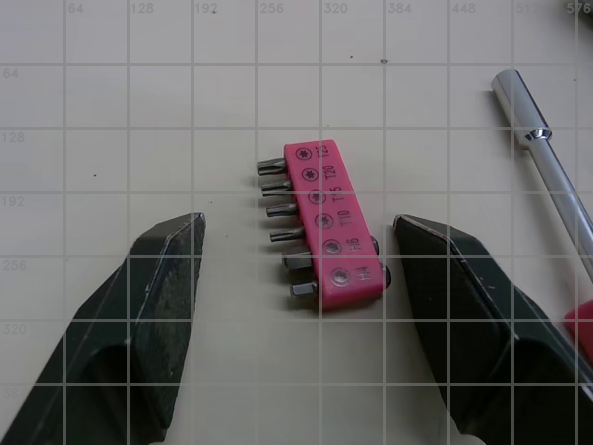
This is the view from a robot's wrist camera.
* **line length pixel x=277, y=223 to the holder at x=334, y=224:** 19 mm
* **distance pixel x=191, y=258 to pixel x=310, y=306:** 32 mm
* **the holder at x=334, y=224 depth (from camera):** 92 mm
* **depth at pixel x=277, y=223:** 103 mm
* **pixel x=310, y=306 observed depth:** 92 mm
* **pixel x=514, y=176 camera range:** 114 mm
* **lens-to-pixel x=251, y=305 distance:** 92 mm
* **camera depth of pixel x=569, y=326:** 86 mm
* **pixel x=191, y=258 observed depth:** 88 mm
